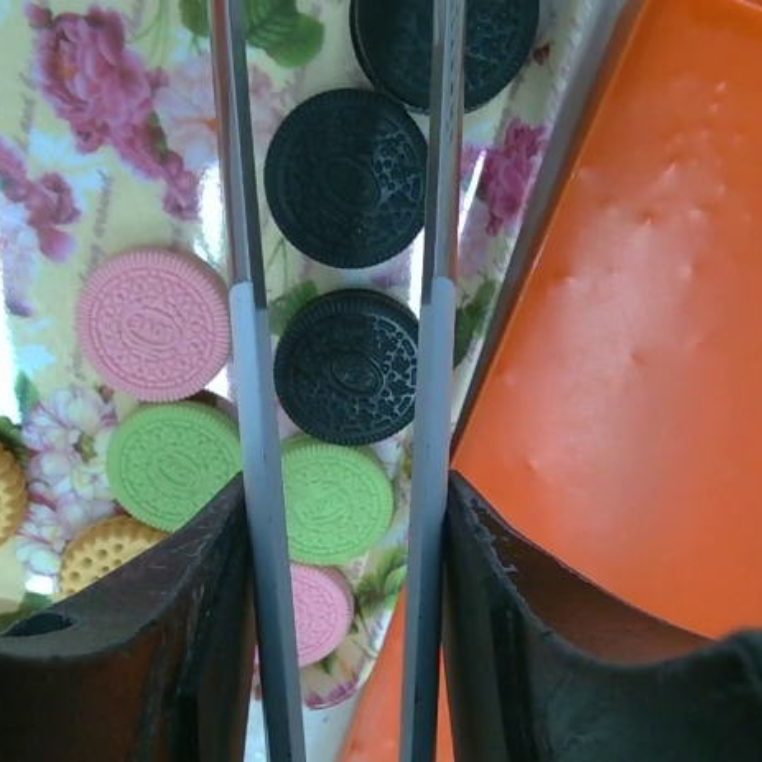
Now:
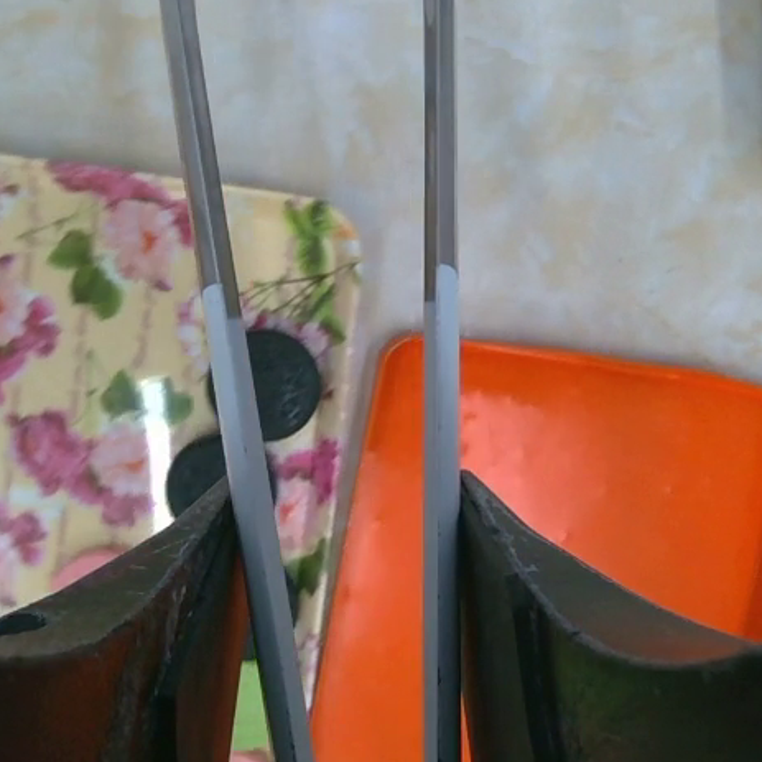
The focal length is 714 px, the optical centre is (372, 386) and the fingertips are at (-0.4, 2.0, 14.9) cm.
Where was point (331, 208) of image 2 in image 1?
out of view
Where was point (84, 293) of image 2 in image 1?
out of view
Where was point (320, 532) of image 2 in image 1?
[486, 270]
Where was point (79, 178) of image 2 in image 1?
out of view
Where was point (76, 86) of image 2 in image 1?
out of view
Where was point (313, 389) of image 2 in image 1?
[523, 32]
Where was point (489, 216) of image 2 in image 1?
out of view
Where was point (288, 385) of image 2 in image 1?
[486, 18]
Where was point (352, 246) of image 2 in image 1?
out of view
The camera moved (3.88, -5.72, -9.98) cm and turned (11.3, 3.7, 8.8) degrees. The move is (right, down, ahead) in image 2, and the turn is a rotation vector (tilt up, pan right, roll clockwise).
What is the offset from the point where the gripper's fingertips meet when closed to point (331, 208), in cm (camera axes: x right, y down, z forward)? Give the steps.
Match in image 1: out of view, so can't triangulate
Depth: about 28.0 cm
Right of the camera = (x - centre x) * depth / focal length = (331 - 372) * 28.0 / 714 = -1.6 cm
Down from the camera = (y - centre y) * depth / focal length = (208 - 386) * 28.0 / 714 = -7.0 cm
Offset = (right, down, depth) - fingertips = (-1.6, -7.0, 28.0) - (-0.4, 2.0, 14.9) = (-1.2, -9.0, 13.1) cm
Between the fingers? no
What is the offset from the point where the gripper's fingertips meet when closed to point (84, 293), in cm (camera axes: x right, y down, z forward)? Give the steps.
Match in image 1: out of view, so can't triangulate
Depth: about 28.6 cm
Right of the camera = (x - centre x) * depth / focal length = (84 - 372) * 28.6 / 714 = -11.5 cm
Down from the camera = (y - centre y) * depth / focal length = (293 - 386) * 28.6 / 714 = -3.7 cm
Offset = (right, down, depth) - fingertips = (-11.5, -3.7, 28.6) - (-0.4, 2.0, 14.9) = (-11.1, -5.7, 13.7) cm
Between the fingers? no
